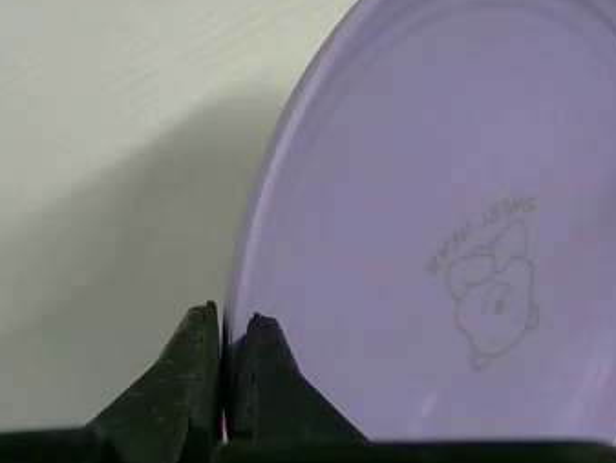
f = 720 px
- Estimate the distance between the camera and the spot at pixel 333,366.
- Around 0.167 metres.
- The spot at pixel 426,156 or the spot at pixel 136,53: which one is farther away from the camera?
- The spot at pixel 136,53.
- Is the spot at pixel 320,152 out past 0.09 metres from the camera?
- Yes.
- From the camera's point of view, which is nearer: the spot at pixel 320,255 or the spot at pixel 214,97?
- The spot at pixel 320,255.
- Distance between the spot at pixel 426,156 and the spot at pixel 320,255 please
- Around 0.037 metres.
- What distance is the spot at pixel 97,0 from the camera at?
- Around 0.314 metres.
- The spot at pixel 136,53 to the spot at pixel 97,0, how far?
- Around 0.028 metres.
